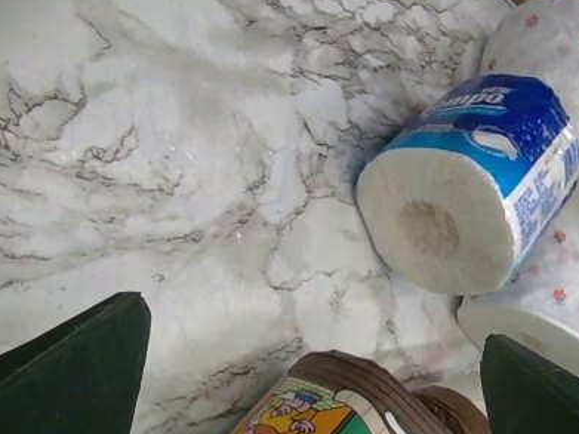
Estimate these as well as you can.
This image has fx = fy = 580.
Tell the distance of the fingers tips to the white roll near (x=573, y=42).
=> Roughly 0.360 metres.
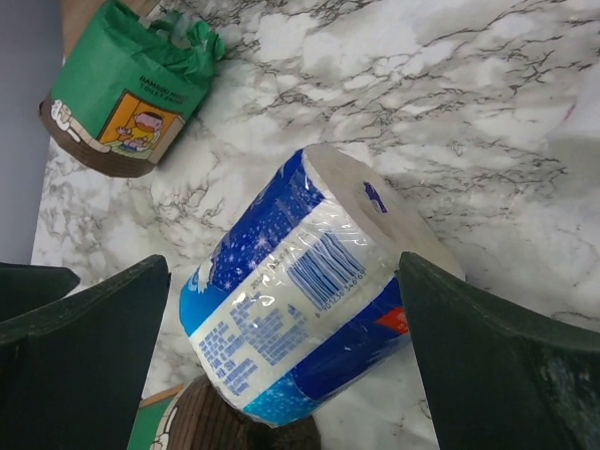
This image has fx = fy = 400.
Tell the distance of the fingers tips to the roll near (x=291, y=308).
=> Roughly 0.028 metres.
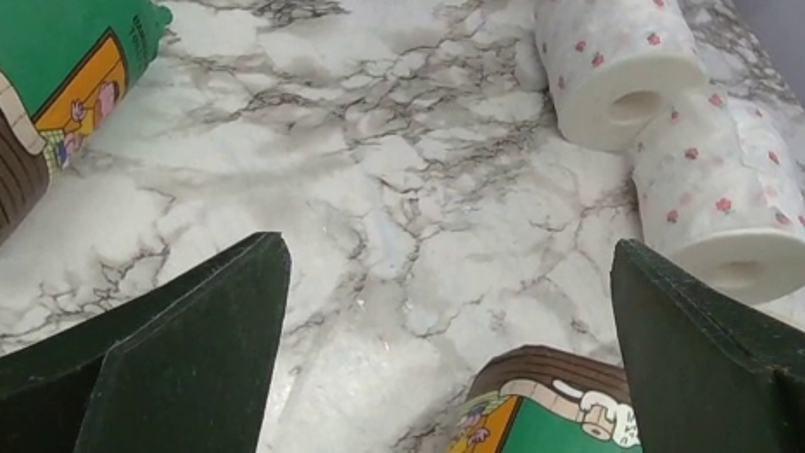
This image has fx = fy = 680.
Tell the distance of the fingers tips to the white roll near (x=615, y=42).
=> Roughly 0.344 metres.
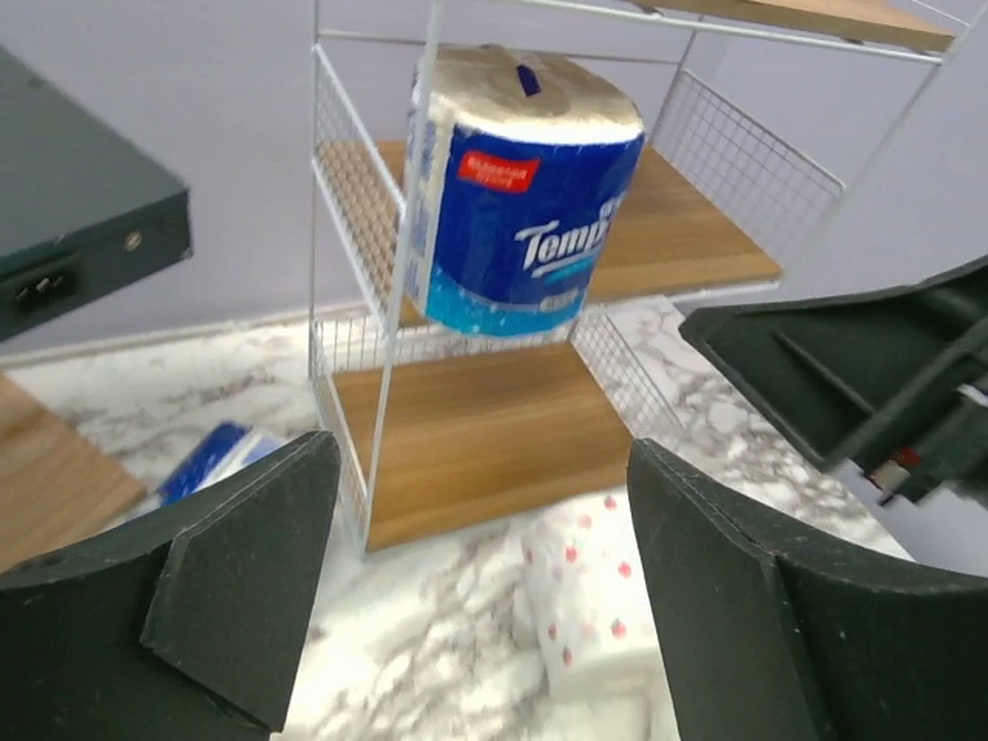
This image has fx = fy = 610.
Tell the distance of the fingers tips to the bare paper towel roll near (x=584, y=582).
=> Roughly 0.289 metres.
